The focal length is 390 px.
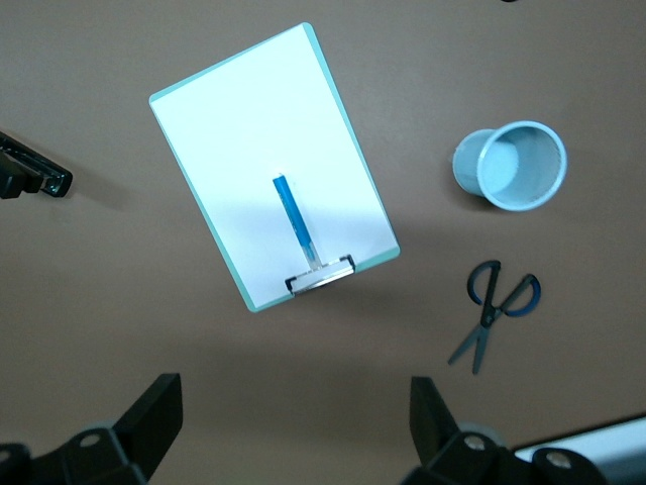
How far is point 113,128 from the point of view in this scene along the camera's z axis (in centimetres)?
49.7

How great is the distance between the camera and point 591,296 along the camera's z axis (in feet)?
1.693

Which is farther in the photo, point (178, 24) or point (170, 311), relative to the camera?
point (170, 311)

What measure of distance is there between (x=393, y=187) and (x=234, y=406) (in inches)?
15.34

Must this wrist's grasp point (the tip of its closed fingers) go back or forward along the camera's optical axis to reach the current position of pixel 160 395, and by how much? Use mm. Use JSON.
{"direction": "back", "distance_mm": 33}

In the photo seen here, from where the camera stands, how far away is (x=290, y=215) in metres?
0.498

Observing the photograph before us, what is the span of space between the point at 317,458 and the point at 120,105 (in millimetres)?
565

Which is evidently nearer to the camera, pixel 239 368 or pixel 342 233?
pixel 342 233

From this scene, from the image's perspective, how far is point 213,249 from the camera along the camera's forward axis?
0.525 metres

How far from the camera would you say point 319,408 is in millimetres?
569

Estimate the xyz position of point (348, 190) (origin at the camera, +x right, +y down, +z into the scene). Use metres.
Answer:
(0.030, -0.069, 0.499)

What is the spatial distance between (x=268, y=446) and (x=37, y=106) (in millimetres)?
565

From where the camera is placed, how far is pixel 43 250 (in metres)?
0.535

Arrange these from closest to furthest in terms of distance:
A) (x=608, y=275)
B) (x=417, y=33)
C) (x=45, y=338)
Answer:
(x=417, y=33) < (x=608, y=275) < (x=45, y=338)

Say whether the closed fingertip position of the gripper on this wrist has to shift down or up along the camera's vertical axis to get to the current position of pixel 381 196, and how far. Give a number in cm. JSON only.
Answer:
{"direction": "up", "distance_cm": 12.1}

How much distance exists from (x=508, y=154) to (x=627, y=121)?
0.147 meters

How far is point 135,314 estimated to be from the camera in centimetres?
55.0

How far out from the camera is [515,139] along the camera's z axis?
0.453m

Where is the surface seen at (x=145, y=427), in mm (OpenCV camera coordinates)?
(-56, 57, 120)

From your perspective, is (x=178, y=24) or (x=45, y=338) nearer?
(x=178, y=24)

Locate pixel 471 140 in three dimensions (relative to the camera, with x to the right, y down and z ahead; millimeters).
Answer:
(170, -120, 452)

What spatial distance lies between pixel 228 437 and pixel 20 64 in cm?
57.6

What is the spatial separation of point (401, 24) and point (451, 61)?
7.4 centimetres

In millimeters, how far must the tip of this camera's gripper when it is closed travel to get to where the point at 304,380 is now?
420

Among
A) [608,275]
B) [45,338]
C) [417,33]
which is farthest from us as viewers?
[45,338]

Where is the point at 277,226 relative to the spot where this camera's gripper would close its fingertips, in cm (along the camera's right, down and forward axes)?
(-5.3, -8.3, 34.9)

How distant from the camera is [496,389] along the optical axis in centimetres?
55.0
